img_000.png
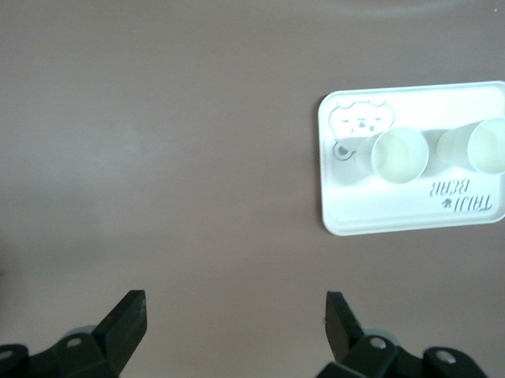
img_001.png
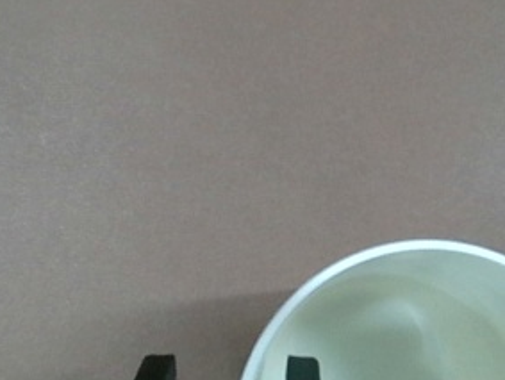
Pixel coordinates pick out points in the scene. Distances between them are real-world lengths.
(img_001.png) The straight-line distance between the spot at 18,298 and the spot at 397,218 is 0.12 m.
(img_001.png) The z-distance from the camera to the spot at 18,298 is 0.21 m.
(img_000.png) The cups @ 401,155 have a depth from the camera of 0.47 m.
